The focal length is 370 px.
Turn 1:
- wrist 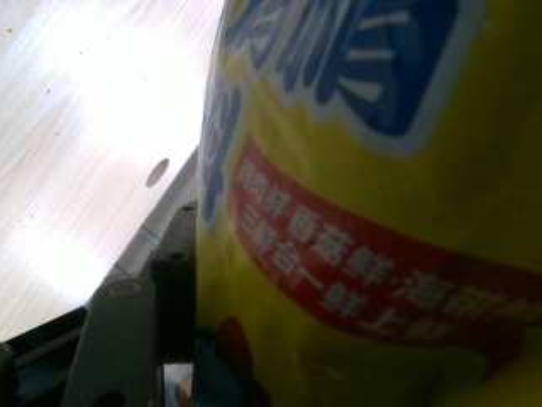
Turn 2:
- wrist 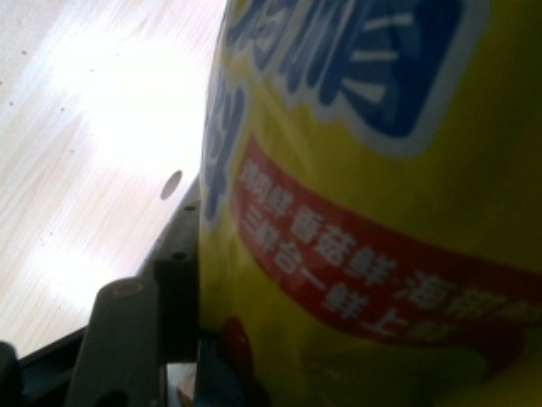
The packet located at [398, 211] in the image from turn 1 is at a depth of 1.9 inches.
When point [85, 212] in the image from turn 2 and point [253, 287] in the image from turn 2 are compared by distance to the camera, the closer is point [253, 287] in the image from turn 2.
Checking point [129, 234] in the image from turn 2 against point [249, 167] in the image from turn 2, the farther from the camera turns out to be point [129, 234] in the image from turn 2.
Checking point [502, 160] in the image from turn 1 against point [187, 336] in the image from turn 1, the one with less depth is point [502, 160] in the image from turn 1.
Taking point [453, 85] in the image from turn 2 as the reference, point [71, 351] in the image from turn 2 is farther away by 1.2 inches.
